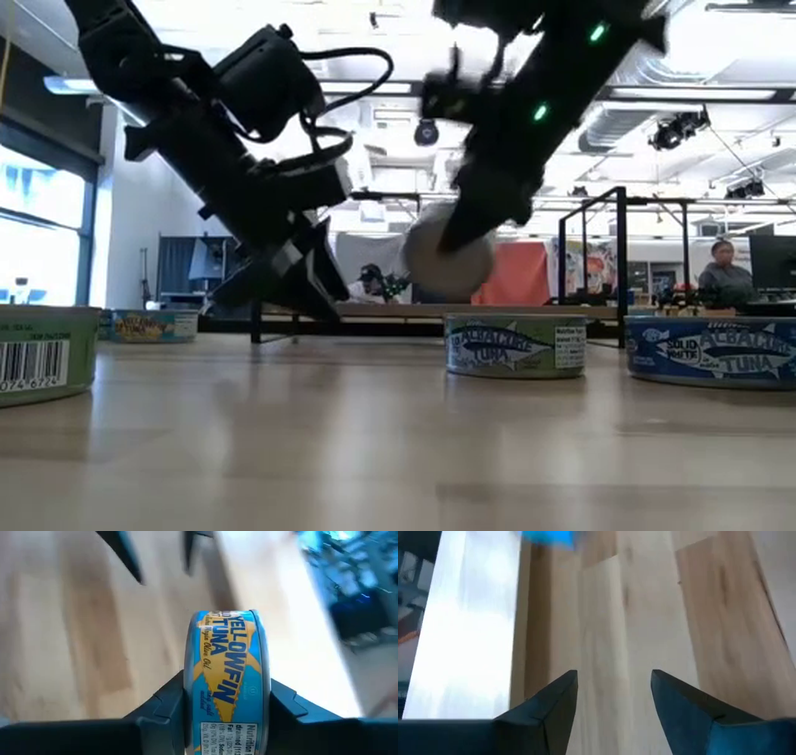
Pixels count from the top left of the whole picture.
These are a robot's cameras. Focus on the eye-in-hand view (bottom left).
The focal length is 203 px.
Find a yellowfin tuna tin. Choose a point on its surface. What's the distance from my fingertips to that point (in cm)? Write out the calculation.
Where the fingertips would meet: pixel (222, 678), depth ≈ 10.9 cm
Yellowfin tuna tin: pixel (228, 677), depth ≈ 7.4 cm
Forward = object depth - fingertip depth = 7.4 - 10.9 = -3.5 cm
Right of the fingertips ≈ -0.1 cm
Down from the fingertips ≈ -0.6 cm
Distance = sqrt(forward^2 + right^2 + down^2) = sqrt((-3.5)^2 + (-0.1)^2 + (-0.6)^2) = 3.6 cm
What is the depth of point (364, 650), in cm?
267.8
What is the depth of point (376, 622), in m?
2.120
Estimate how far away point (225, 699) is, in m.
0.073
